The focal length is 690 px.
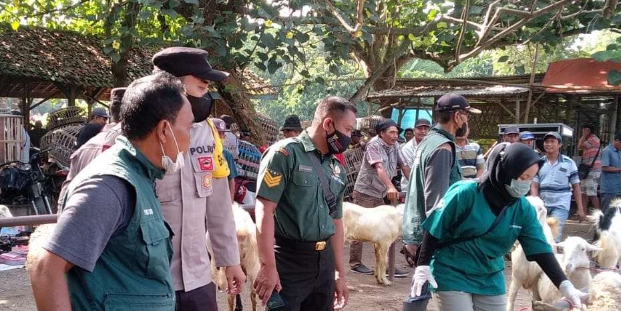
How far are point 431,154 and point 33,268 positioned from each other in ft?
12.9

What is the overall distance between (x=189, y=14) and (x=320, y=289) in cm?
983

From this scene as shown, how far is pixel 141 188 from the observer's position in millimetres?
2226

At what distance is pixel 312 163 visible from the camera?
4293 mm

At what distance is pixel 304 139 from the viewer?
437cm

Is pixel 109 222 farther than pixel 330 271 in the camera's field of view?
No

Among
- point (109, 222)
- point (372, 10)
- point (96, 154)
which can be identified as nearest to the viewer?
point (109, 222)

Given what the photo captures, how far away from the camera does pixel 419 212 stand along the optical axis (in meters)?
5.64

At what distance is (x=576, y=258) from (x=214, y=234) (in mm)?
4246

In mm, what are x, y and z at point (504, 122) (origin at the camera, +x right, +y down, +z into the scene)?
(4976, -824, 18427)

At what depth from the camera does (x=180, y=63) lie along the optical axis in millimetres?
3536

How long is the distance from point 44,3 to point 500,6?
10.8 meters

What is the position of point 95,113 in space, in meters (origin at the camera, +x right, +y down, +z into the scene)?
(-3.36, -0.66, 10.53)

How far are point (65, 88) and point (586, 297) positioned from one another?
15.7 meters

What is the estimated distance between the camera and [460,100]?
549cm

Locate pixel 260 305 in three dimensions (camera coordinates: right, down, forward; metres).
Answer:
(-0.54, 1.61, 7.29)

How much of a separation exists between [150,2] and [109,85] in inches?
288

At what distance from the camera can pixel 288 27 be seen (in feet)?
37.2

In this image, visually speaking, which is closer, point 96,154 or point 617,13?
point 96,154

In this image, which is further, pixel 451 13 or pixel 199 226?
pixel 451 13

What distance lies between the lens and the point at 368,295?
8.82m

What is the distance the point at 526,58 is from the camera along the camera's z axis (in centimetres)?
2896

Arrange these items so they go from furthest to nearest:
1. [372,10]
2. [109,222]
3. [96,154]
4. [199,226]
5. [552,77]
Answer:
[552,77]
[372,10]
[96,154]
[199,226]
[109,222]
